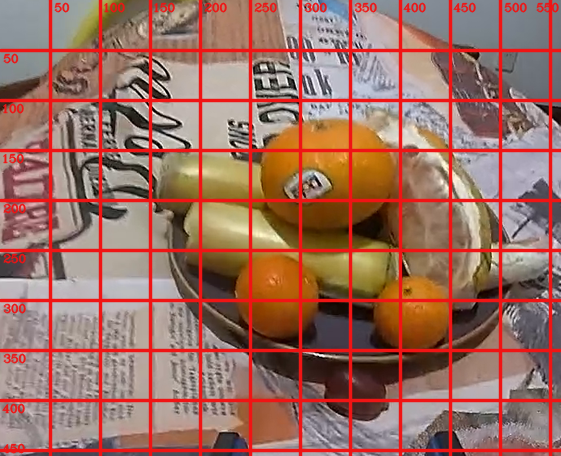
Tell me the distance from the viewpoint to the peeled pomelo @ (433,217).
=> roughly 9.2 in
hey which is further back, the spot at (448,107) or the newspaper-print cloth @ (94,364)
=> the spot at (448,107)
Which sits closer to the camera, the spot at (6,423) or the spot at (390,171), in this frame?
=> the spot at (6,423)
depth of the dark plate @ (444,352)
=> roughly 8.3 in
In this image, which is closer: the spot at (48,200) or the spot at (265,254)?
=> the spot at (265,254)
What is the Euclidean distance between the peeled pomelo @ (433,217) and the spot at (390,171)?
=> roughly 1.2 in
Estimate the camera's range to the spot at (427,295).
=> roughly 8.2 in
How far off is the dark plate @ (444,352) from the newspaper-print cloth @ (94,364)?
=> roughly 6.3 in
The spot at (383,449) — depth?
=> roughly 7.3 in
